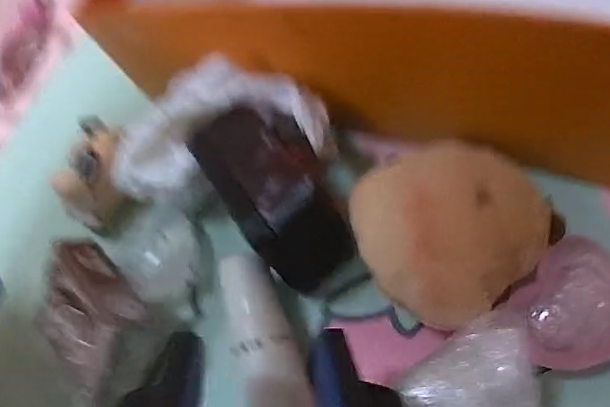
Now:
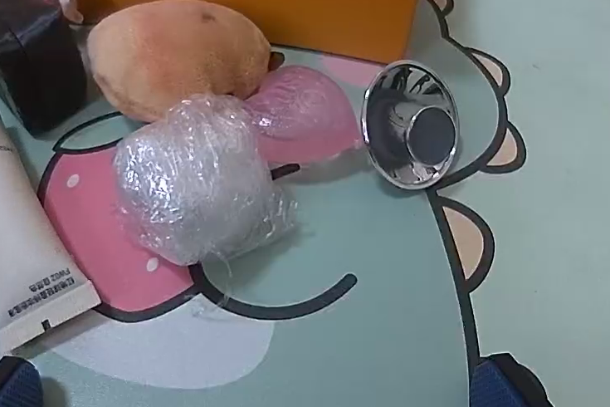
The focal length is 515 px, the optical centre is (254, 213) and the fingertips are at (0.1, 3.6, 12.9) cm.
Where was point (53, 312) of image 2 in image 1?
out of view
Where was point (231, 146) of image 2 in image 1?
[502, 396]
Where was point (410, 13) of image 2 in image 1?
out of view
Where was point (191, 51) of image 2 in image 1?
[468, 257]
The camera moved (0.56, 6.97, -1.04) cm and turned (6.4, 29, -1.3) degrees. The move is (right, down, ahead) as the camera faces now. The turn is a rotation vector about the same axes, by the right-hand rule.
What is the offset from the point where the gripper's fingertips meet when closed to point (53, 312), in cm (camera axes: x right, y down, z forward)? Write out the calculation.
Same point in image 1: out of view, so can't triangulate
Estimated depth ~ 11.7 cm
Right of the camera ~ -4.9 cm
Down from the camera ~ 2.4 cm
Offset = (right, down, depth) - fingertips = (-4.9, 2.4, 11.7) - (0.1, 3.6, 12.9) = (-5.0, -1.2, -1.2) cm
Is that point where the fingertips would close? no
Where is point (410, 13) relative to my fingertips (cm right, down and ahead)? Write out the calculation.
Same point in image 1: out of view, so can't triangulate
Estimated depth ~ 15.7 cm
Right of the camera ~ 5.2 cm
Down from the camera ~ -6.7 cm
Offset = (right, down, depth) - fingertips = (5.2, -6.7, 15.7) - (0.1, 3.6, 12.9) = (5.1, -10.3, 2.8) cm
Is that point where the fingertips would close? no
